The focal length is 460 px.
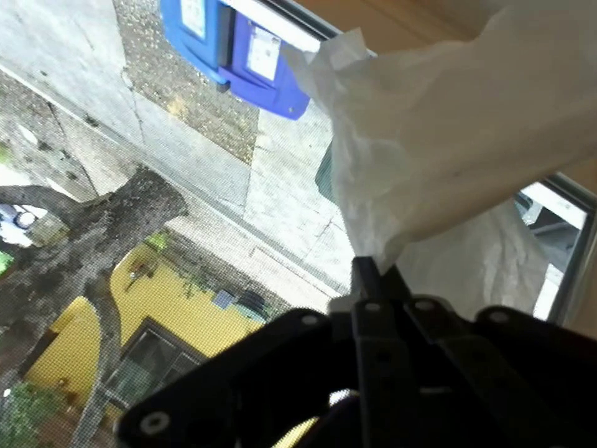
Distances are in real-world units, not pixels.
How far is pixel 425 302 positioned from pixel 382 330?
23 millimetres

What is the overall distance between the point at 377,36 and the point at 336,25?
30mm

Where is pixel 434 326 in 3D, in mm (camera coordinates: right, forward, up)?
(34, 114, -26)

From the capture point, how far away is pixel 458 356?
0.313 ft

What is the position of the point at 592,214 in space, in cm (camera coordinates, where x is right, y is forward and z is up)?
(21.0, 32.8, 0.6)

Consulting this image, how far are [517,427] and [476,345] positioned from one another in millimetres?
25

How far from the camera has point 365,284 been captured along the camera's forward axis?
0.468ft

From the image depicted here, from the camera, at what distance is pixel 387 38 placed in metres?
0.329

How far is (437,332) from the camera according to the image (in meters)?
0.111

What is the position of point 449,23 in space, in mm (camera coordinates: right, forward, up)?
(111, 339, 148)

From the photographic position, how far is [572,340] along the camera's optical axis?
0.348 ft

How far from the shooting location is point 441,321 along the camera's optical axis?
11.7 centimetres

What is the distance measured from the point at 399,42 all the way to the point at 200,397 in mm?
305

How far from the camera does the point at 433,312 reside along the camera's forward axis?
0.122 metres

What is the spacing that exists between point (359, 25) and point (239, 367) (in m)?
0.294

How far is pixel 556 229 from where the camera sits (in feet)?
1.157

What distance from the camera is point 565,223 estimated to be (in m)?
0.344
